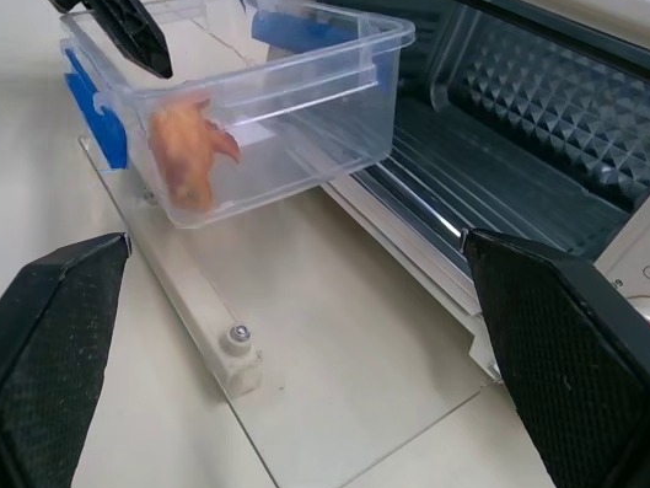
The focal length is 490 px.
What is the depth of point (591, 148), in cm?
37.1
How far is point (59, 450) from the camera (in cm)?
6.8
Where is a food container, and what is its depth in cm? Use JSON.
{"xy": [277, 103], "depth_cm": 20.8}
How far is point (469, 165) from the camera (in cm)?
39.8
